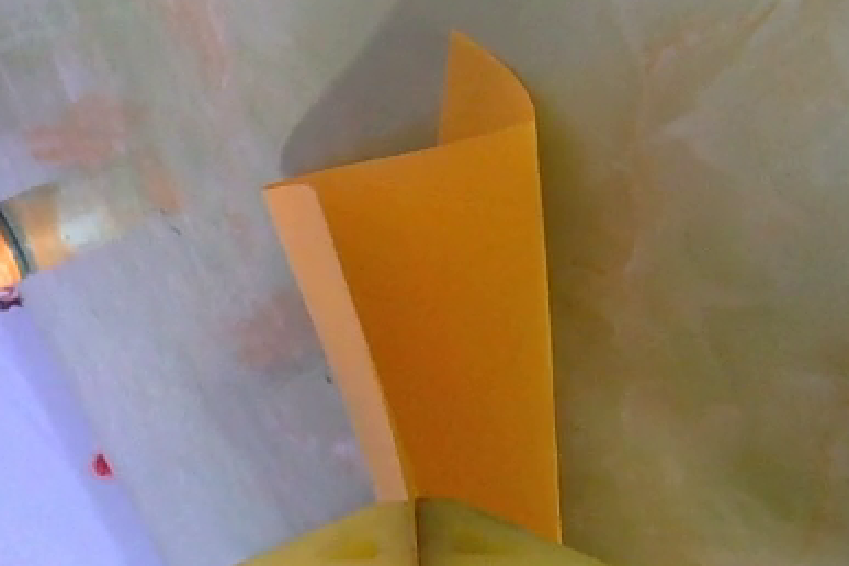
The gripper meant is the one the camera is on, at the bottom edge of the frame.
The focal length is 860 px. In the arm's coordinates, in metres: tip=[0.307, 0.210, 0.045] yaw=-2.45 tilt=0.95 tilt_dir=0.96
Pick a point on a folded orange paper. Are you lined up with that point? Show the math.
Folded orange paper: pixel (450, 317)
Spot straight below the gripper: (623, 399)
Offset right in the picture ≈ -0.017 m
Offset up in the picture ≈ 0.011 m
Picture right, in the arm's axes = (cos(yaw), sin(yaw)) = (cos(-2.45), sin(-2.45)) = (-0.770, -0.638)
Picture up, in the arm's axes = (-sin(yaw), cos(yaw)) = (0.638, -0.770)
Move = offset right × picture right + offset up × picture up = -0.017 × (-0.770, -0.638) + 0.011 × (0.638, -0.770) = (0.020, 0.002) m
New position = tip + move = (0.307, 0.210) + (0.020, 0.002) = (0.327, 0.212) m
Distance to move = √(0.020² + 0.002²) = 0.02010 m
Lined up (within 0.02 m)? 0.02010 ≥ 0.02, so no
